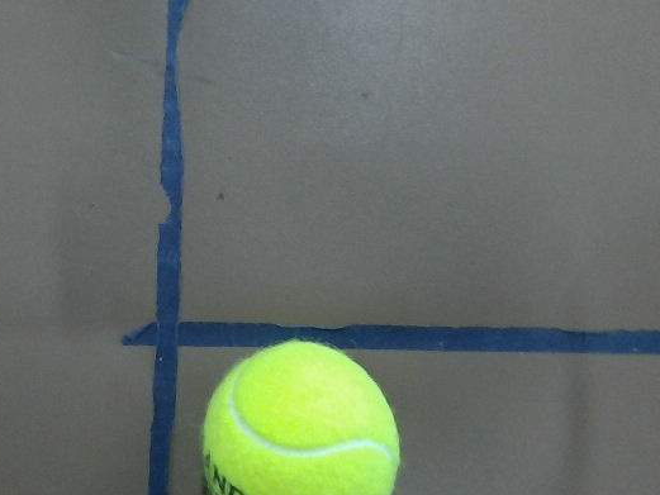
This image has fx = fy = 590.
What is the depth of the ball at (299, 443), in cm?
19.4
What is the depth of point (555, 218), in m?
0.24
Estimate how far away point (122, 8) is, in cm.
25.5
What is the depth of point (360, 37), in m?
0.25
